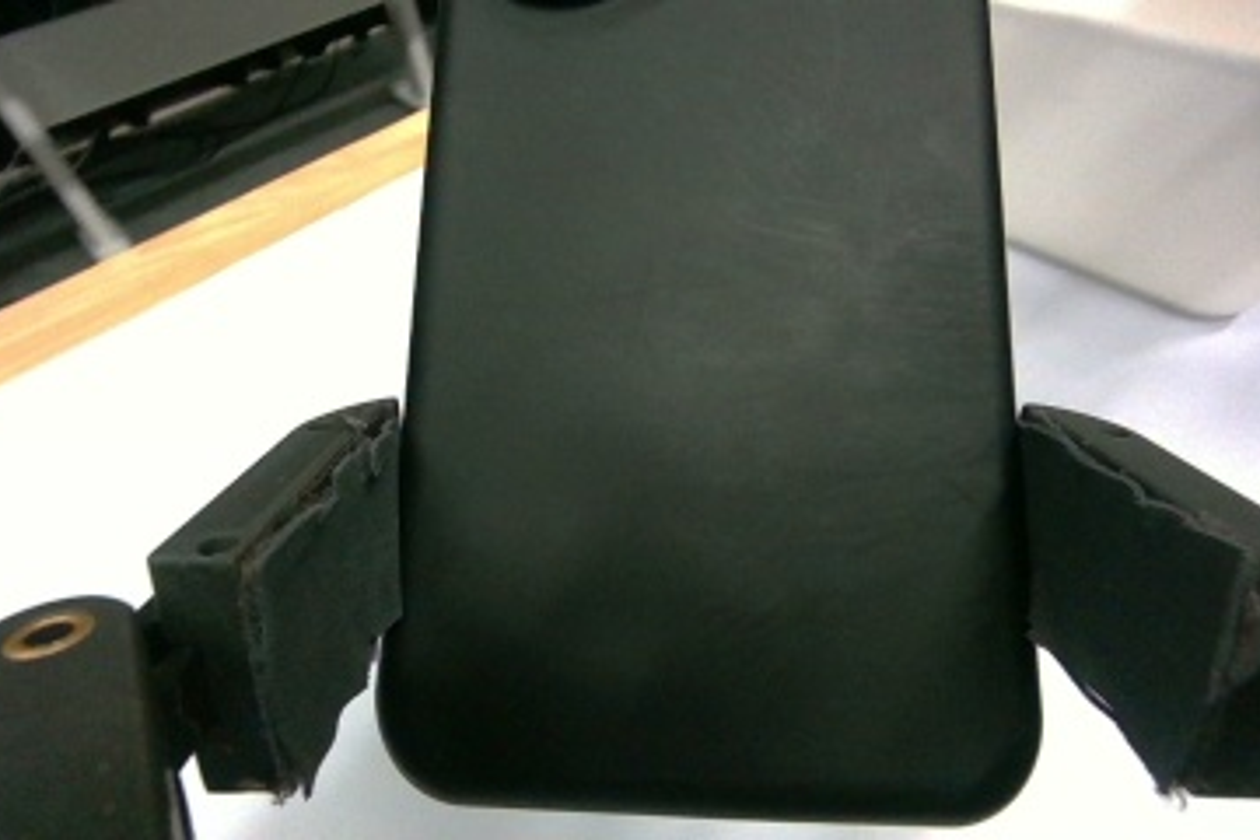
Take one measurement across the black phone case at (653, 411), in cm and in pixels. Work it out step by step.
True span ≈ 7.3 cm
Endpoints: (407, 411), (1013, 411)
Span in the image = 1013 - 407 = 606 px
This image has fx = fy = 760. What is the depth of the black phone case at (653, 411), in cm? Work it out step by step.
Depth = focal length · true span / span in the image = 760 · 7.3 / 606 = 9.2 cm
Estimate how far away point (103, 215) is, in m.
1.48
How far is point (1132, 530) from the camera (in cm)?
7.2
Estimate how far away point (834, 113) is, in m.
0.10
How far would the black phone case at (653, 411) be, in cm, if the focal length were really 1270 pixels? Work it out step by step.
Depth = focal length · true span / span in the image = 1270 · 7.3 / 606 = 15.3 cm
